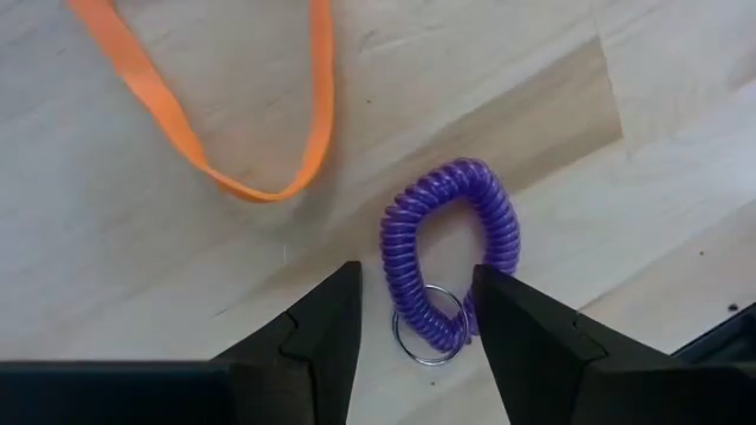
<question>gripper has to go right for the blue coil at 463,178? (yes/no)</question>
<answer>yes</answer>
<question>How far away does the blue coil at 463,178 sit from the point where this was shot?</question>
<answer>95 mm</answer>
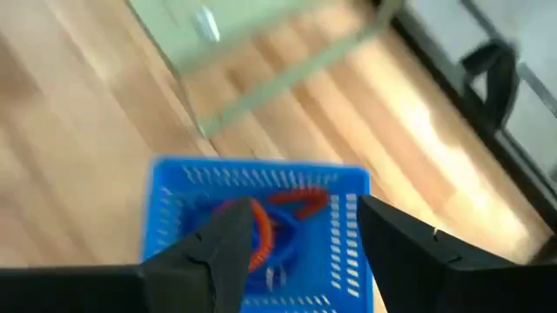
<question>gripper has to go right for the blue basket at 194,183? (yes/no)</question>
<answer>no</answer>
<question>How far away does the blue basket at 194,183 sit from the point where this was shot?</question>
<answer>217 mm</answer>
